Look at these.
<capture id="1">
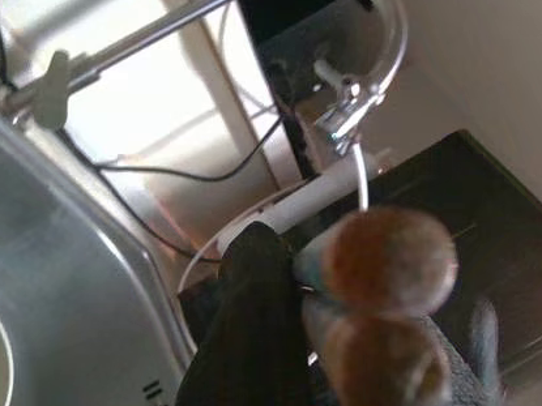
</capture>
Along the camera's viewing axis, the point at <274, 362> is 2.5 inches out.
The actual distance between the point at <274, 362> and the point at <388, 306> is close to 0.6 inches.
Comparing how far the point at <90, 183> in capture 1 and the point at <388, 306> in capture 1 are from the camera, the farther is the point at <90, 183> in capture 1.
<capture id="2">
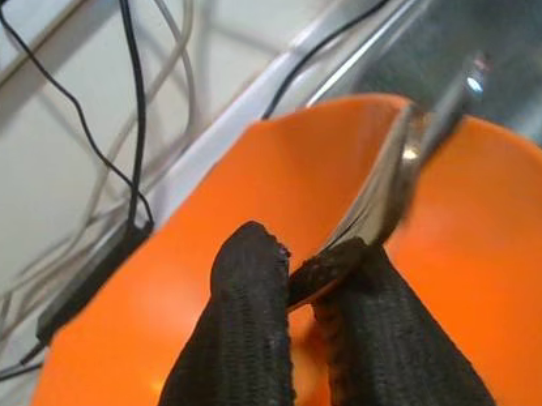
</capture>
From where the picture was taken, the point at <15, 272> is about 20.8 inches away.
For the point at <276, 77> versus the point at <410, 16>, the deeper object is the point at <276, 77>.
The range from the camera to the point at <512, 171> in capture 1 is 28.5 inches.
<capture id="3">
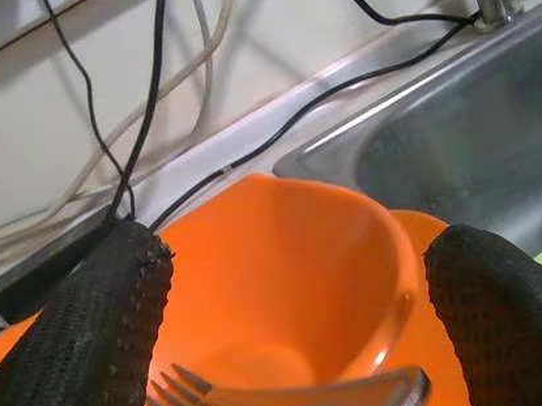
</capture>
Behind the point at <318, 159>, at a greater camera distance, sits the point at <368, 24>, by 4.0 inches.
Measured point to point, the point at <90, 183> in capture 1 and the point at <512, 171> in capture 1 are 21.7 inches apart.
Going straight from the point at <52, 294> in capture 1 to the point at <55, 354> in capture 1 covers 2.6 inches.
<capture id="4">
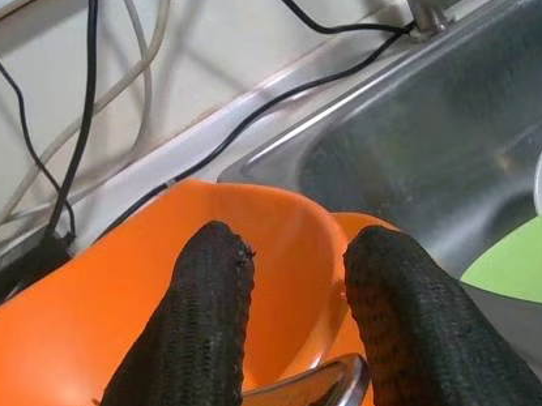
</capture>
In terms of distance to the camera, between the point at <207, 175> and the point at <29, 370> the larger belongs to the point at <207, 175>.
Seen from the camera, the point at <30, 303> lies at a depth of 10.2 inches.
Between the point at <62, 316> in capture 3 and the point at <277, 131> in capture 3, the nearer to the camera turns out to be the point at <62, 316> in capture 3.
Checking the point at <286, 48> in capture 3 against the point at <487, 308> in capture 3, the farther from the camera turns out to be the point at <286, 48> in capture 3.
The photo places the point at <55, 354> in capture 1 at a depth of 22.1 inches.
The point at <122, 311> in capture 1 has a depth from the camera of 22.7 inches.
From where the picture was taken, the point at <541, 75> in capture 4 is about 19.9 inches away.
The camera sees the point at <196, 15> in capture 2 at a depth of 20.5 inches.
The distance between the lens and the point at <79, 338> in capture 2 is 10.4 inches.
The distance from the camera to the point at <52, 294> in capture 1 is 22.2 inches.
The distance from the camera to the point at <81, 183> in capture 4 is 19.7 inches.
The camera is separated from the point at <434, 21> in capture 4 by 19.6 inches.
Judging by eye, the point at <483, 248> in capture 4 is 18.7 inches from the camera.
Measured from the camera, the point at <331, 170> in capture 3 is 16.5 inches away.
